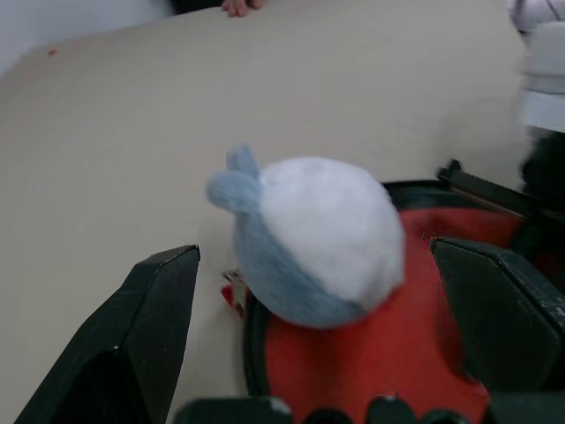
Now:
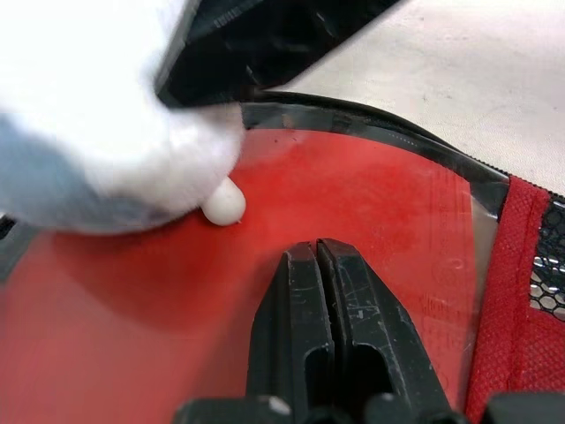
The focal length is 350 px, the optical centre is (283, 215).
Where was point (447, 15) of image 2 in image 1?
[449, 85]
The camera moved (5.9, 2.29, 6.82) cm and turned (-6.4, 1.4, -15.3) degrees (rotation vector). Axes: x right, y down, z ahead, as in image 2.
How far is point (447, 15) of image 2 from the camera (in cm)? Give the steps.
Match in image 1: (449, 85)
Lens distortion: small
Corrected for the turn = (449, 85) rotated by (6.4, -1.4, 15.3) degrees = (480, 91)
Parallax in y = 91 − 15 = 76 px
Pixels from centre = 91 − 215 = -124 px
Depth = (focal length × move down − pixels from centre × move ahead) ÷ parallax = (350 × 2.29 − (-124) × 6.82) ÷ 76 = (801.5 − (-845.68)) ÷ 76 = 1647.18 ÷ 76 = 21.7 cm
